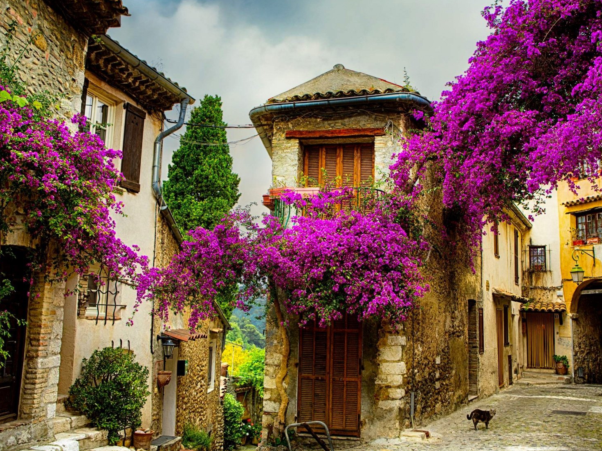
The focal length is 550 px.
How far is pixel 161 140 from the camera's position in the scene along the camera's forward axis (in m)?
12.0

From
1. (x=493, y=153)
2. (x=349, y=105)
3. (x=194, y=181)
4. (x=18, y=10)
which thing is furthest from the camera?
(x=194, y=181)

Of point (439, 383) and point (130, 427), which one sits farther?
point (439, 383)

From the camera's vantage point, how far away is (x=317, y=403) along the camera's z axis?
1078 centimetres

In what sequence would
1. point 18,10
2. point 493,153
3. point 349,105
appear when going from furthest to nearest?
point 349,105
point 493,153
point 18,10

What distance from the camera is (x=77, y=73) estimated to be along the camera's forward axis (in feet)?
27.0

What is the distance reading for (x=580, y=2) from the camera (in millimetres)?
8336

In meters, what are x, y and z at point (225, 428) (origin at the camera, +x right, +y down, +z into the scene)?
(-2.44, 6.63, 18.18)

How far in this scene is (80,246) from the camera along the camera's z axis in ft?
23.1

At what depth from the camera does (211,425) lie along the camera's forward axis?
619 inches

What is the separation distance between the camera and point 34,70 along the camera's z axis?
7.25 m

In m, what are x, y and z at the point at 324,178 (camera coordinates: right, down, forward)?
(0.51, -0.98, 11.62)

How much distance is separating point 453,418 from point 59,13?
1091cm

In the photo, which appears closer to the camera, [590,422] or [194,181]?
[590,422]

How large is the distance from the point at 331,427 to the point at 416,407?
1739 mm

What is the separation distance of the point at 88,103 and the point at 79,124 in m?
2.92

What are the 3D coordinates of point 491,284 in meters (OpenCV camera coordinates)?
(6.07, 1.90, 17.35)

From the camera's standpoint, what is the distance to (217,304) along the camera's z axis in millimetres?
13619

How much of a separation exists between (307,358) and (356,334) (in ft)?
3.65

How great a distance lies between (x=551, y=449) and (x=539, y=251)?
52.3ft

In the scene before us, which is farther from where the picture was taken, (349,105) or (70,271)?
(349,105)

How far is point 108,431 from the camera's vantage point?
8.78m

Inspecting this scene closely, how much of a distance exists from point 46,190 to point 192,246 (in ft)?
12.4
